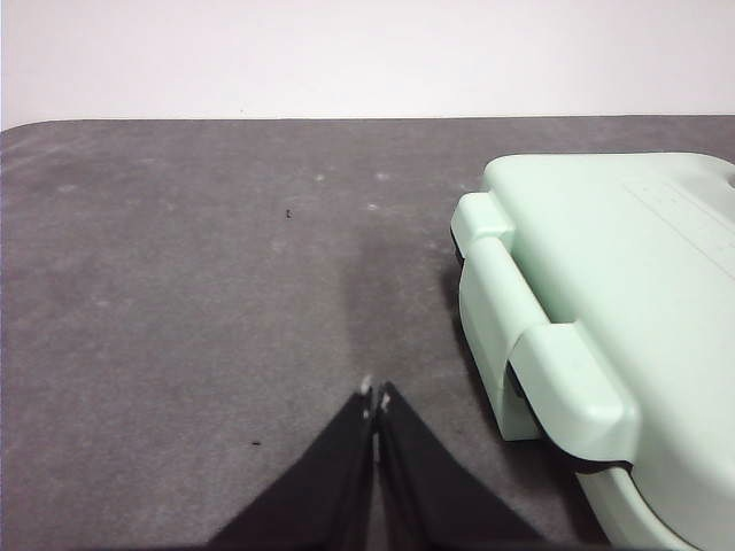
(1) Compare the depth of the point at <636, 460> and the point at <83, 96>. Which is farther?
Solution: The point at <83, 96>.
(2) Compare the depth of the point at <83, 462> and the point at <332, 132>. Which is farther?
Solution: The point at <332, 132>.
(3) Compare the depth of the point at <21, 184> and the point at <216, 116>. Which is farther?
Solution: The point at <216, 116>.
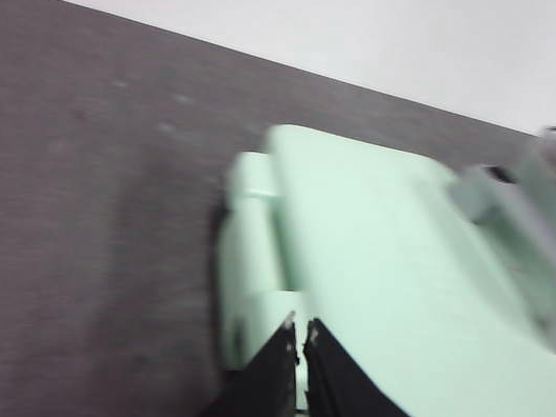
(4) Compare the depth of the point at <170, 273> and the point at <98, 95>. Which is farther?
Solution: The point at <98, 95>.
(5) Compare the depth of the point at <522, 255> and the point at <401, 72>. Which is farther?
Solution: The point at <401, 72>.
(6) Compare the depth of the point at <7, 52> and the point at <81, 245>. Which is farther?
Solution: The point at <7, 52>.
